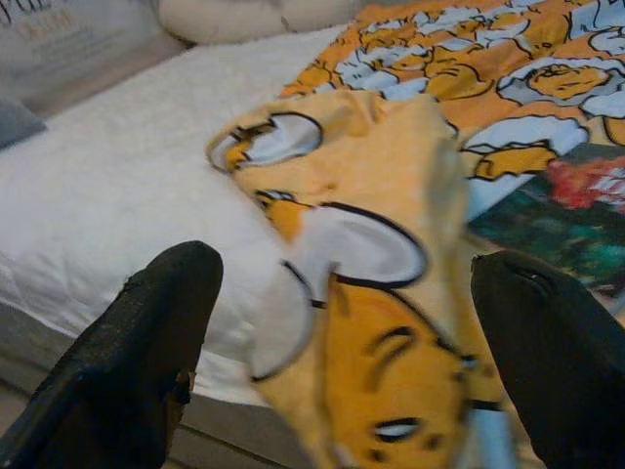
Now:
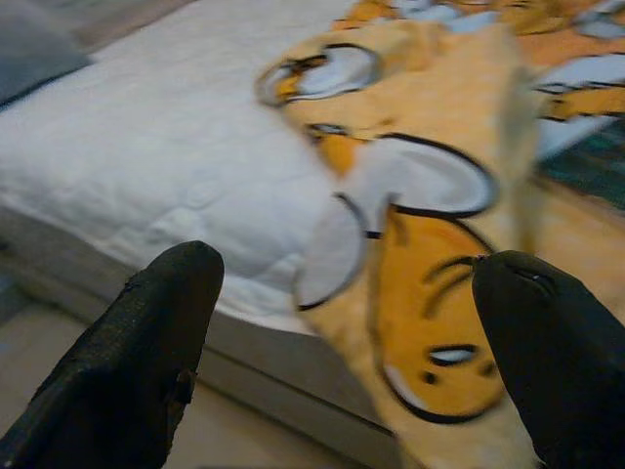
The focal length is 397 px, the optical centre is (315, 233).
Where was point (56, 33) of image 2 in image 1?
[6, 103]
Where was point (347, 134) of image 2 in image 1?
[293, 199]
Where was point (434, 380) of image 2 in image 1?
[378, 458]
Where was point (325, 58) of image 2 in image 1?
[271, 125]
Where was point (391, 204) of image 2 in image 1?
[332, 273]
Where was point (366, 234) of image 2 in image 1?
[311, 303]
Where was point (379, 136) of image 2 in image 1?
[321, 204]
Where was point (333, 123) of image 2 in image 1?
[280, 189]
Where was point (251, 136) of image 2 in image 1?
[203, 202]
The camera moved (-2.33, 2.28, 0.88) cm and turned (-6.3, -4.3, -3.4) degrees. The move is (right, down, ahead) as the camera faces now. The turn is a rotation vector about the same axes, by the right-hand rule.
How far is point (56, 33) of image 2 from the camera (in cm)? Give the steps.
In image 1: (6, 103)
Lens distortion: small
Corrected for the turn = (6, 103) rotated by (6.3, 4.3, 3.4) degrees = (48, 44)
Parallax in y = 44 - 33 = 11 px
Pixels from centre = 44 - 233 = -189 px
Depth = (focal length * move down - pixels from centre * move ahead) / parallax = (397 * 2.28 - (-189) * 0.88) / 11 = (905.16 - (-166.32)) / 11 = 1071.48 / 11 = 97.4 cm
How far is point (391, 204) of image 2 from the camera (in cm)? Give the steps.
In image 1: (332, 273)
Lens distortion: small
Corrected for the turn = (332, 273) rotated by (6.3, 4.3, 3.4) degrees = (361, 231)
Parallax in x = 361 - 391 = -30 px
Pixels from centre = 361 - 315 = 46 px
Depth = (focal length * move right - pixels from centre * move ahead) / parallax = (397 * (-2.33) - 46 * 0.88) / (-30) = (-925.01 - 40.48) / (-30) = -965.49 / (-30) = 32.2 cm
